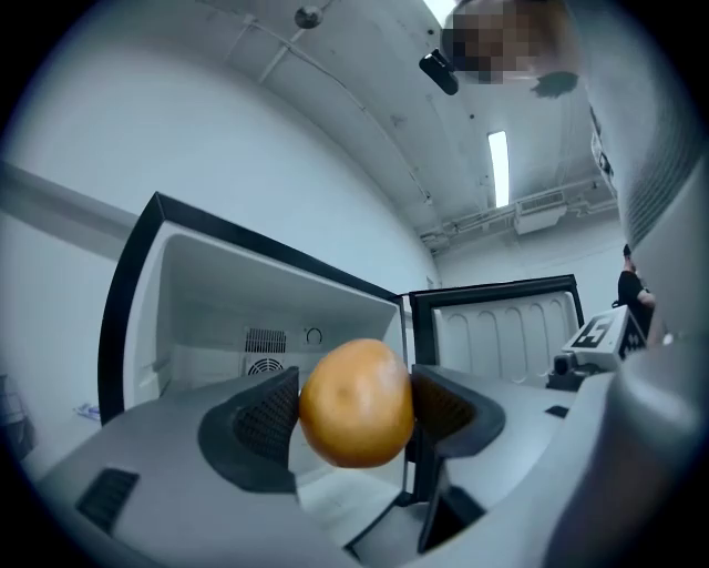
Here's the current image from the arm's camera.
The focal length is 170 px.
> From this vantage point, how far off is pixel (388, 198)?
Around 2.39m.
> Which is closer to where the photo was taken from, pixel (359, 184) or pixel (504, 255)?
Pixel (359, 184).
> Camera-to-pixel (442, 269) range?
Around 3.56m.
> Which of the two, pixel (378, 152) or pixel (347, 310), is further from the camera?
Pixel (378, 152).
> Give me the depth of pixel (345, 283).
Around 0.24m.
